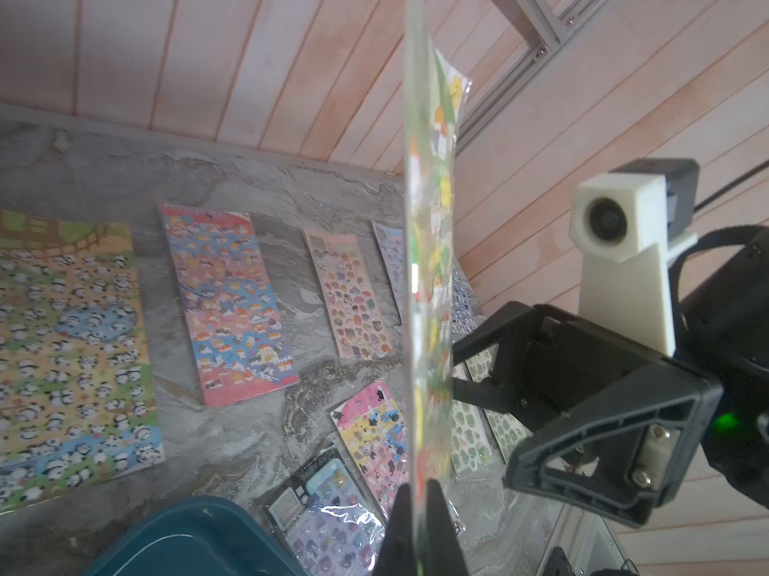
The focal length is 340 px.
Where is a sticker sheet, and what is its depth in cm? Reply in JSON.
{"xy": [242, 350], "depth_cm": 36.5}
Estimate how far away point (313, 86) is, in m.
0.496
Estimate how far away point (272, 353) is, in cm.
38.5
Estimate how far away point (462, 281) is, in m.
0.737
